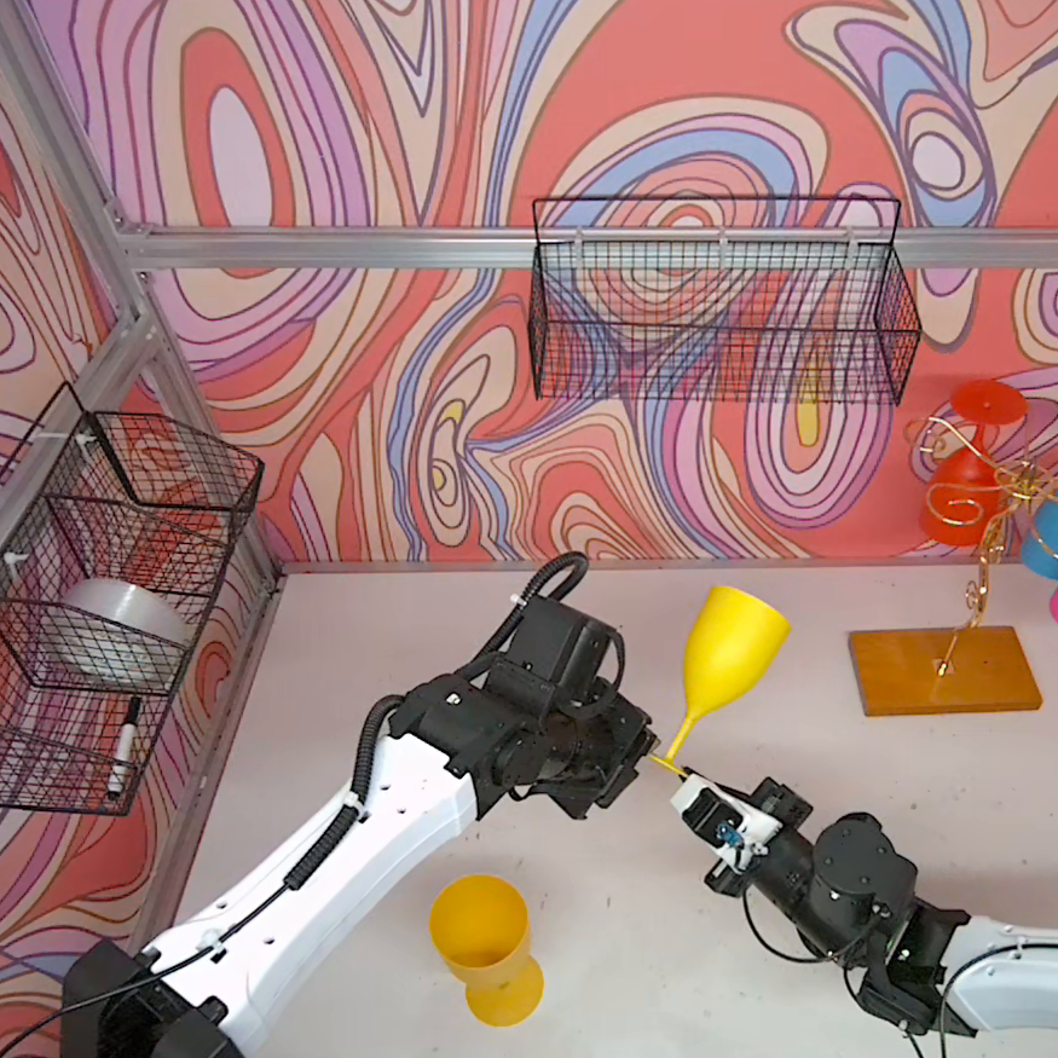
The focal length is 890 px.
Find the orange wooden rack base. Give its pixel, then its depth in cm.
(952, 669), 110.6 cm
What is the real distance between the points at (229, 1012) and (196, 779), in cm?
74.8
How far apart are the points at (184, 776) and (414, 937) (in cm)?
49.8
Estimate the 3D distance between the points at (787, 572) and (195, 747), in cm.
80.9
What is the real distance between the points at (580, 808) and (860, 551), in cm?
72.5
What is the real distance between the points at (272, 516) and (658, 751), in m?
0.723
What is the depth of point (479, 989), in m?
0.860
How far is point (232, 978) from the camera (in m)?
0.421
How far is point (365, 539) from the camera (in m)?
1.240
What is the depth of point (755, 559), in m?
1.285
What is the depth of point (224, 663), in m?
1.168
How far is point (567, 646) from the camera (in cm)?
59.8
